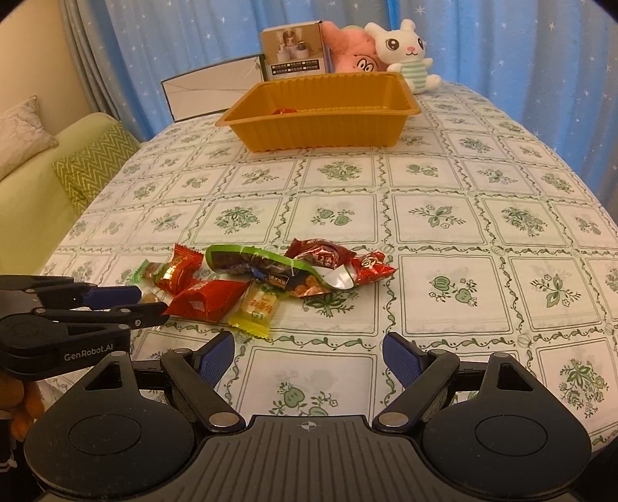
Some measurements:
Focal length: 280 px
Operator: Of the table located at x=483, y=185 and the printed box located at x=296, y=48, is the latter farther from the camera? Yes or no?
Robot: Yes
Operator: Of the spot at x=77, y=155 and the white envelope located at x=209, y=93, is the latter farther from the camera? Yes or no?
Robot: No
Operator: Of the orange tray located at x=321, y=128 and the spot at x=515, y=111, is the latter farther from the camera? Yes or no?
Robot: Yes
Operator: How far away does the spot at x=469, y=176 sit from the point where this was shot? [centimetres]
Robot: 29.4
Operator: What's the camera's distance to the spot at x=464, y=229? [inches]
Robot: 9.3
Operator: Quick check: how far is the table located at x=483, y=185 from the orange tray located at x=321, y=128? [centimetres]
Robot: 21.4
